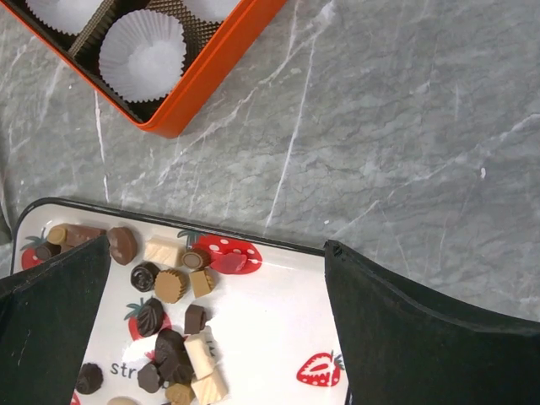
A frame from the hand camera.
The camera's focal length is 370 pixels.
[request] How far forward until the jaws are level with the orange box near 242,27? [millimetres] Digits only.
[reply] 217
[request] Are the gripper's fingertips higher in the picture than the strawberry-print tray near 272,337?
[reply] yes
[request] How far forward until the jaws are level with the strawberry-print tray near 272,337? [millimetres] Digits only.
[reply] 38
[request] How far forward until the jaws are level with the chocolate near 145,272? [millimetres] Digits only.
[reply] 90
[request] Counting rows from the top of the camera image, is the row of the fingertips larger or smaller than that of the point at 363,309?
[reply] smaller
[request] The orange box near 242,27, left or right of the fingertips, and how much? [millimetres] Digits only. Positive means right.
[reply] 17
